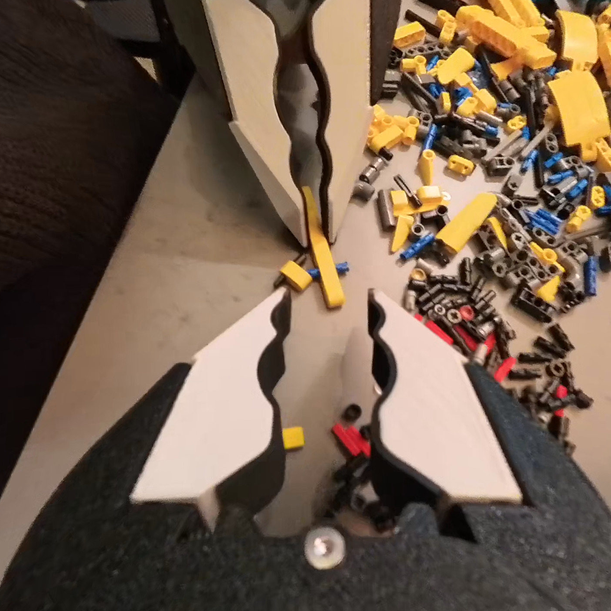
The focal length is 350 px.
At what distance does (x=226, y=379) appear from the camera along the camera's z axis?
0.09 metres

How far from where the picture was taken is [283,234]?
19.4cm

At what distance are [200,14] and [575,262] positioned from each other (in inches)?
8.33

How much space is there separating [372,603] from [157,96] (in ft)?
0.86

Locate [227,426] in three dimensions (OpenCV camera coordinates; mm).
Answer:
(-17, 27, 76)

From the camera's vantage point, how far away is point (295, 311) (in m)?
0.18

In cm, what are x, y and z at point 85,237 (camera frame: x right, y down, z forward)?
(-10.0, -3.0, 17.3)

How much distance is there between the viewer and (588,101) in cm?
21.4

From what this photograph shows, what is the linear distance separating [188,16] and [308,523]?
20.3cm

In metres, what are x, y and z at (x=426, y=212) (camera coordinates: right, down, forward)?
(0.071, -0.053, 0.201)

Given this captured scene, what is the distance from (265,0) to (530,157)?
0.566 ft

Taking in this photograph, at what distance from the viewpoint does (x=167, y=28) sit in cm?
24.9

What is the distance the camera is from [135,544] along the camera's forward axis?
0.184ft

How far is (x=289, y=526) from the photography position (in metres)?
0.14

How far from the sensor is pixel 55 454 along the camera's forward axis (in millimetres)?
149

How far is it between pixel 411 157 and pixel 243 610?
0.23m

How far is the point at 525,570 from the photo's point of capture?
0.157 ft

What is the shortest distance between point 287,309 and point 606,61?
1.000 ft
